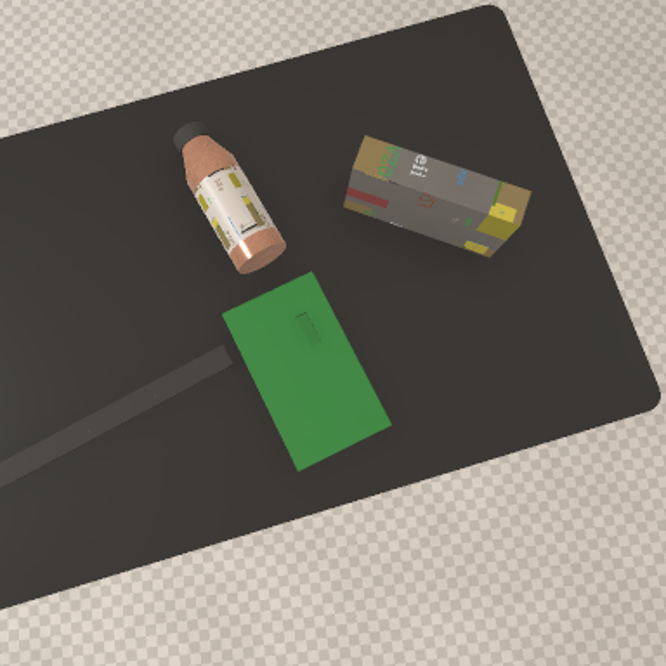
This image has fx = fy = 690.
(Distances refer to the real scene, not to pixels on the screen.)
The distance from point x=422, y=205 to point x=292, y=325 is 5.5 in.
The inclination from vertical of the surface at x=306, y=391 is 90 degrees.
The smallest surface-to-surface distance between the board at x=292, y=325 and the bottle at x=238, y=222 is 0.9 in.
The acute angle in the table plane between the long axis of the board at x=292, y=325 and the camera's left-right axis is 63 degrees.
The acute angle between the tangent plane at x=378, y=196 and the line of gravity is 0 degrees.
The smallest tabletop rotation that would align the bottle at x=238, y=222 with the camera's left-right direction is 60 degrees.
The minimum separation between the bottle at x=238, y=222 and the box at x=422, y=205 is 2.5 in.
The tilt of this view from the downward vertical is 12 degrees.
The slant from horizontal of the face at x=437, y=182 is 0 degrees.
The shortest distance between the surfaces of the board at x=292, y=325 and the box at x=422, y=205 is 2.6 in.
